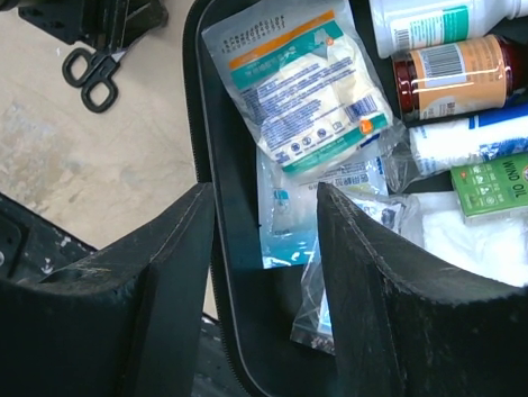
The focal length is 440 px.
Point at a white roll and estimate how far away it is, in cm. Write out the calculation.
Position in the image: (491, 134)
Edges: (480, 114), (490, 159)
Apparent span = sqrt((490 - 480)^2 + (159 - 114)^2) = 46 px
True span ≈ 2.7 cm
Depth = focal length * true span / apparent span = 440 * 2.7 / 46 = 25.8 cm
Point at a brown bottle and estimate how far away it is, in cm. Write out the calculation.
Position in the image: (466, 77)
Edges: (481, 38), (492, 107)
Apparent span = sqrt((492 - 481)^2 + (107 - 38)^2) = 70 px
True span ≈ 4.1 cm
Depth = focal length * true span / apparent span = 440 * 4.1 / 70 = 25.8 cm
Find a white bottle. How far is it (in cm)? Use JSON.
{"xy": [456, 5], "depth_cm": 25.4}
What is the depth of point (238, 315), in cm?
25.5
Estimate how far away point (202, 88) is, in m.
0.263
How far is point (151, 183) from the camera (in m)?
0.364
